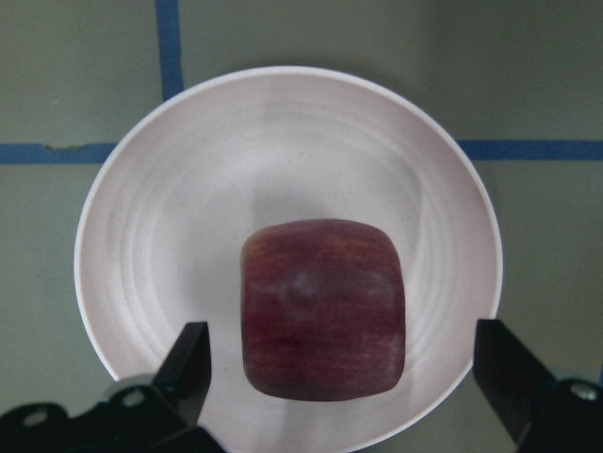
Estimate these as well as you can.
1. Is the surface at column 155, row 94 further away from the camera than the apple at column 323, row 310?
Yes.
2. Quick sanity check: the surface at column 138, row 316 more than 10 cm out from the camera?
Yes.
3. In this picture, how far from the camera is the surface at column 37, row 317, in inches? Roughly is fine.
9 in.
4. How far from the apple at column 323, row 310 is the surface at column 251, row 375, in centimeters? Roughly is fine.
4 cm.
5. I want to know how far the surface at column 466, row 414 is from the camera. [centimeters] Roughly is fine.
26 cm.
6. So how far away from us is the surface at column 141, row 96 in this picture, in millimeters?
205 mm.
